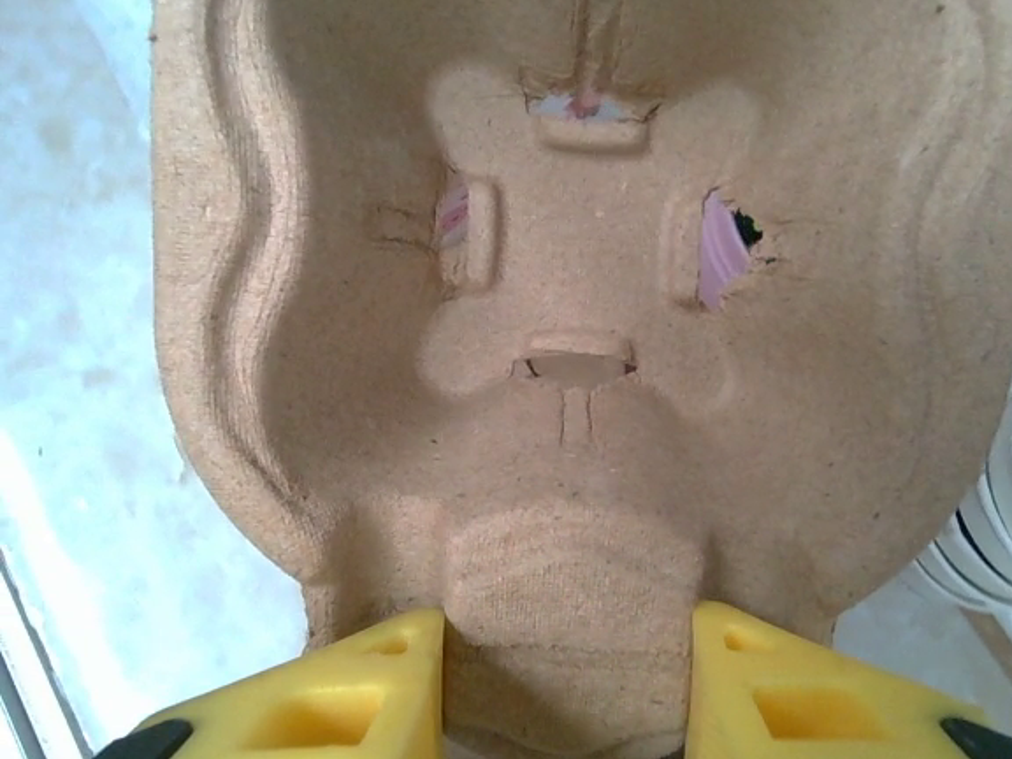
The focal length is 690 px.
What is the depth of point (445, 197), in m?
0.113
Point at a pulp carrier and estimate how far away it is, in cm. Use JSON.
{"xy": [580, 271], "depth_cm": 11.8}
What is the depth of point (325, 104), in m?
0.088
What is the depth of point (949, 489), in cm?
8.6
